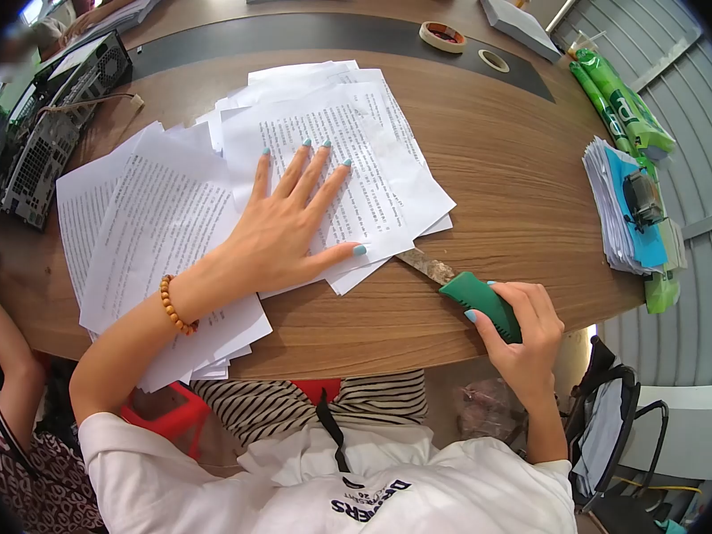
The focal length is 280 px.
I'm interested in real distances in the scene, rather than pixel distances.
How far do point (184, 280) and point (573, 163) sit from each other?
0.572 m

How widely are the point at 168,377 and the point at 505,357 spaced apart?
0.305m

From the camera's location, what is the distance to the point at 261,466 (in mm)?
341

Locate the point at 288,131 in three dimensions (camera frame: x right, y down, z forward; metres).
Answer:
(-0.072, -0.145, 0.263)

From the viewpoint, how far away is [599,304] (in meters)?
0.291

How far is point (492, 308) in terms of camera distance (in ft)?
0.763

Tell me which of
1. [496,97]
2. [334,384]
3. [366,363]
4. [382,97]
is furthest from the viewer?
[334,384]

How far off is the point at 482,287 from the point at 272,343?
19.6 cm

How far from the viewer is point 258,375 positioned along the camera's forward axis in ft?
0.718

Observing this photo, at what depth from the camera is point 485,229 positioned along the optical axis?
0.917ft

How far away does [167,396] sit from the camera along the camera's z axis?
0.787m

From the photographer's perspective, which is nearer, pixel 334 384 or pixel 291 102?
pixel 291 102

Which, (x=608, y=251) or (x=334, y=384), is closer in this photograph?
(x=608, y=251)

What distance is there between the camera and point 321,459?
12.82 inches

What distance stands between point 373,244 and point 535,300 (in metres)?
0.158

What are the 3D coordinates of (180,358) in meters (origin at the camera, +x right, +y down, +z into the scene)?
(-0.154, 0.080, 0.196)

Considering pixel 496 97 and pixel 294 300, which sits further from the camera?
pixel 496 97

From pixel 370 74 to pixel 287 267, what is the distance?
276 millimetres

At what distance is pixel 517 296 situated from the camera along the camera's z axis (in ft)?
0.689

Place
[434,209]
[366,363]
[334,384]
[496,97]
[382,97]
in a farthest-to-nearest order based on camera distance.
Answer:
1. [334,384]
2. [496,97]
3. [382,97]
4. [434,209]
5. [366,363]

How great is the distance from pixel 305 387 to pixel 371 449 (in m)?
0.200

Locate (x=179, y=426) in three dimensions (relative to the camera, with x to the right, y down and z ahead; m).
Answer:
(-0.533, 0.481, 0.598)

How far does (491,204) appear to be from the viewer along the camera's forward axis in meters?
0.287
